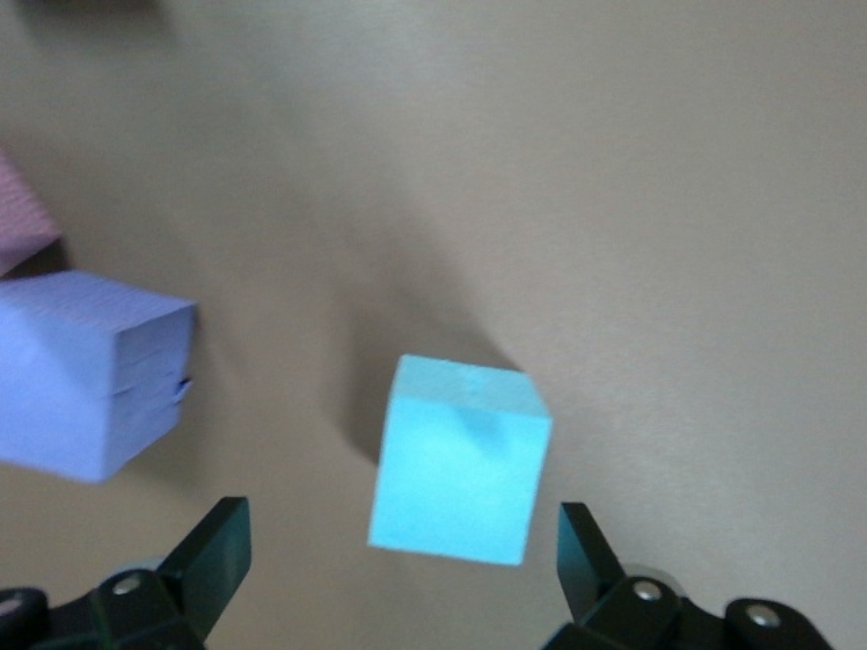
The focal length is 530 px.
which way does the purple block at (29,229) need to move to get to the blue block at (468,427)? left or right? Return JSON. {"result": "right"}
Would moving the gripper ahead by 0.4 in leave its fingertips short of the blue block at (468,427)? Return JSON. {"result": true}
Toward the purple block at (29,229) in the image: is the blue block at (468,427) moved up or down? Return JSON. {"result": "up"}
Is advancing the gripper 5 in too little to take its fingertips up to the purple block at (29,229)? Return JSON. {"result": false}
